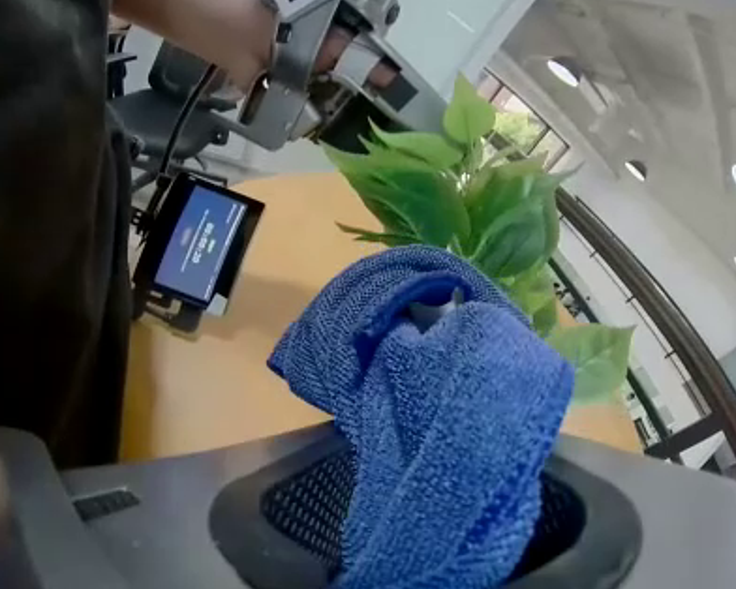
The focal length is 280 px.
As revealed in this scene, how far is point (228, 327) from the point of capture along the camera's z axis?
28.6 cm

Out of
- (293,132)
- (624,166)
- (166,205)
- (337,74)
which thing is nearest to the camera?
(337,74)

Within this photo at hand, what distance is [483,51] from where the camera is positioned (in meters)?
1.269

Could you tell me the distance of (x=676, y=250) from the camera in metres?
3.435

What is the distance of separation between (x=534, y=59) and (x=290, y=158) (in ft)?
14.865

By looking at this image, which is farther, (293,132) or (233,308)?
(233,308)

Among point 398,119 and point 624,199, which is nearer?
point 398,119

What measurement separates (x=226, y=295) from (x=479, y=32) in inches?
76.35

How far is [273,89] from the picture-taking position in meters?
0.158

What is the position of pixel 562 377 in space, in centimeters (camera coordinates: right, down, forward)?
(4.8, 2.2, 6.0)

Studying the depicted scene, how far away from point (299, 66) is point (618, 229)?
7.282 meters

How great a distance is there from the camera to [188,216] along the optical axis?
25.0cm

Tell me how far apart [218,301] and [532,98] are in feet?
19.412

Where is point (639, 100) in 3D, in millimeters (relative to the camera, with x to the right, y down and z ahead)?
(4306, -3244, 2729)

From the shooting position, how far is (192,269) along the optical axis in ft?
0.828

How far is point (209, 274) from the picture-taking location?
257 millimetres

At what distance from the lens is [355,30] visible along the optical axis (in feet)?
0.435

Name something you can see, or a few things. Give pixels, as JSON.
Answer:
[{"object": "blue cloth", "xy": [430, 428]}, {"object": "plant", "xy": [470, 214]}]
